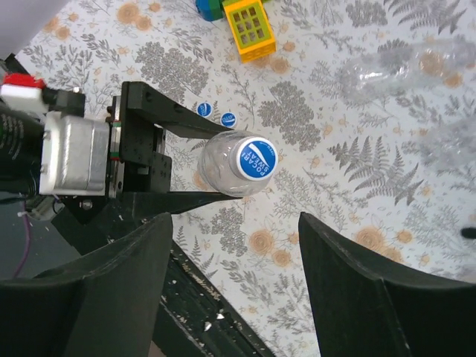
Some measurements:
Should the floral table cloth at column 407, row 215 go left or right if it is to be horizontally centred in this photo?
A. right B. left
B
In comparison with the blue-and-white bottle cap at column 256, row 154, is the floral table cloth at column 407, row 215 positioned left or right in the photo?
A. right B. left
A
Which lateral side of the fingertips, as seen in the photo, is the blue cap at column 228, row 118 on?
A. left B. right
A
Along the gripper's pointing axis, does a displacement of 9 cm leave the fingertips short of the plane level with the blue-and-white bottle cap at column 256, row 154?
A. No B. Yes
A
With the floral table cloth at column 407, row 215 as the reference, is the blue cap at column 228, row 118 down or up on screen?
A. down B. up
B
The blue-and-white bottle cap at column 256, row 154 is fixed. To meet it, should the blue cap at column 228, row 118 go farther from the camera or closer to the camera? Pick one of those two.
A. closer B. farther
A
